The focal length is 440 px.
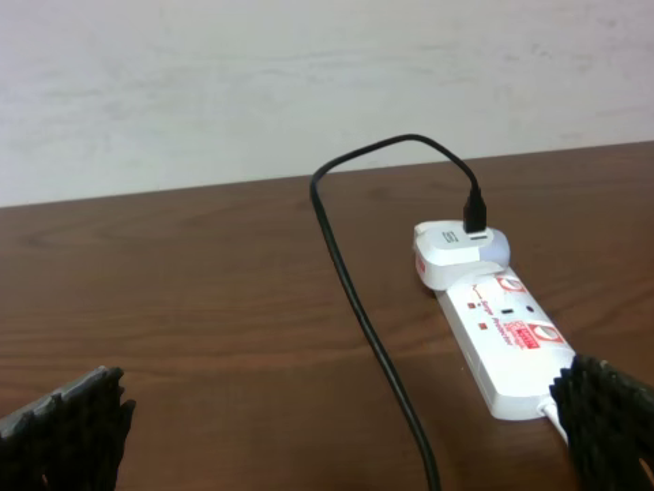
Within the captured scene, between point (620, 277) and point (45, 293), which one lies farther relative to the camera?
point (45, 293)

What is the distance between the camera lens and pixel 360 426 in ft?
0.911

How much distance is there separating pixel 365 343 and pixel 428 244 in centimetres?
9.0

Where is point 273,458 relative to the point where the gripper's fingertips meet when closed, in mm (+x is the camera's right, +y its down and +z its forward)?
(-32, 93, 169)

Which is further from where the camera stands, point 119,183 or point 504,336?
point 119,183

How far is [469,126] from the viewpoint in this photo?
600 mm

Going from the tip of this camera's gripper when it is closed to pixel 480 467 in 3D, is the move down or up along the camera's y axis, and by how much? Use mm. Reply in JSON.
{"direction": "down", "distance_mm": 90}

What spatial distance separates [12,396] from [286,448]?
0.213 meters

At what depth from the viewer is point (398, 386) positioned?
11.77 inches

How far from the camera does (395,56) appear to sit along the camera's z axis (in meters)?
0.546

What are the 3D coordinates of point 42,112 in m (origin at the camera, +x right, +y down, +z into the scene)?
(-0.357, -0.167, 0.553)

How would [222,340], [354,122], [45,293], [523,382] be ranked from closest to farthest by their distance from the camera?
1. [523,382]
2. [222,340]
3. [45,293]
4. [354,122]

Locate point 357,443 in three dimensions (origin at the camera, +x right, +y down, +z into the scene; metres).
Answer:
(0.019, 0.120, 0.268)

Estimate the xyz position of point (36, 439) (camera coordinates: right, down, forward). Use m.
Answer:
(-0.048, 0.032, 0.073)

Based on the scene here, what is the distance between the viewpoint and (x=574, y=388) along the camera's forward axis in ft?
0.277

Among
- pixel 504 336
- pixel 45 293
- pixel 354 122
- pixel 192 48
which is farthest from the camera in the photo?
pixel 354 122

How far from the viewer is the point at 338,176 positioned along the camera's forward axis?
0.610 m

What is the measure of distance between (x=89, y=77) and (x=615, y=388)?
617mm

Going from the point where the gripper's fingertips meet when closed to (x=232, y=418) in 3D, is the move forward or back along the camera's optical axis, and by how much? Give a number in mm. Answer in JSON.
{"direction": "forward", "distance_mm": 196}

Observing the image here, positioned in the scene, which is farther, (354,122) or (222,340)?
(354,122)

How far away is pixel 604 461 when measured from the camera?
0.078 metres

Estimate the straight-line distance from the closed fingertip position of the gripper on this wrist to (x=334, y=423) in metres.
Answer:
0.202

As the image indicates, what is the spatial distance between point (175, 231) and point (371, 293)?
257 millimetres

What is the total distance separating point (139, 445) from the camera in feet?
0.916

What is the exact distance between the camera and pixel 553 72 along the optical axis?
56.8 cm

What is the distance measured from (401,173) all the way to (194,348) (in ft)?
1.206

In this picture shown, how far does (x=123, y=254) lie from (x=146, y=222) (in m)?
0.067
